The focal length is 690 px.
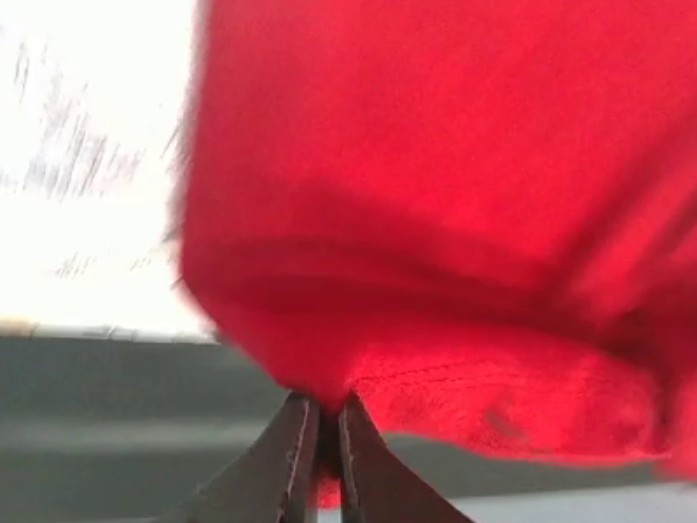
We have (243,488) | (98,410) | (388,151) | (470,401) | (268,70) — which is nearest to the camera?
(243,488)

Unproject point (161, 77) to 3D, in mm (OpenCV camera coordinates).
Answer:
(-39, -38, 145)

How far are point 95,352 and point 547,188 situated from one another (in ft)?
0.452

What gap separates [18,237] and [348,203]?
8.1 centimetres

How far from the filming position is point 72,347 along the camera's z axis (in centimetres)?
19.4

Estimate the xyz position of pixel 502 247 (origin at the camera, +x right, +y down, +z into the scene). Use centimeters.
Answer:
(4.5, -0.4, 20.3)

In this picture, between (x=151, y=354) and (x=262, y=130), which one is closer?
(x=262, y=130)

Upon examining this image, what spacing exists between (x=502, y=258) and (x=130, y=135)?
0.111 metres

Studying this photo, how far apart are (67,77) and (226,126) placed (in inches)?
1.34

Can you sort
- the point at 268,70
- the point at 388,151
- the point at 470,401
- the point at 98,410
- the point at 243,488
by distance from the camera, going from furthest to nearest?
the point at 98,410, the point at 470,401, the point at 388,151, the point at 268,70, the point at 243,488

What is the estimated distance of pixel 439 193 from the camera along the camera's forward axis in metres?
0.184

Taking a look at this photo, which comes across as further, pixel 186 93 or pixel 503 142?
pixel 503 142

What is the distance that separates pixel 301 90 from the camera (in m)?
0.152

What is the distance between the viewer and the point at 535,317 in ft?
0.717

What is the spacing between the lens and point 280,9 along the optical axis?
5.51 inches

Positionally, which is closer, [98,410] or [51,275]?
[51,275]

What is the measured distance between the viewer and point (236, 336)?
188 millimetres

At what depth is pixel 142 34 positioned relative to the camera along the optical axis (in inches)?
5.39

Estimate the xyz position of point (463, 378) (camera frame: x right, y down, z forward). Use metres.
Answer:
(0.033, 0.033, 0.193)

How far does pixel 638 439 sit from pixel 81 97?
19.9 cm

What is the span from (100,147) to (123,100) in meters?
0.013

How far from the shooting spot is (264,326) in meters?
0.182

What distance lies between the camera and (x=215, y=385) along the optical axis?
0.225 m
